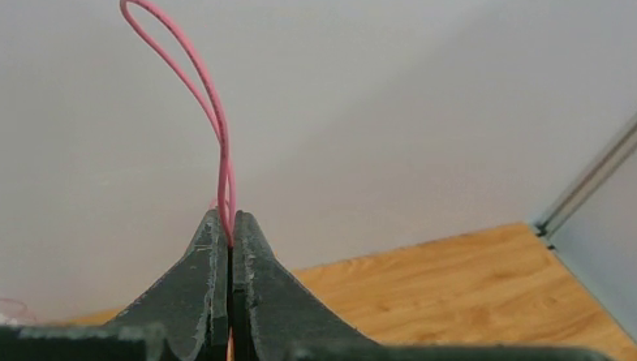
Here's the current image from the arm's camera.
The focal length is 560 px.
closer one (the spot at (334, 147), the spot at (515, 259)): the spot at (334, 147)
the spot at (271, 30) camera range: 19 in
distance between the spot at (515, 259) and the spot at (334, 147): 20 in
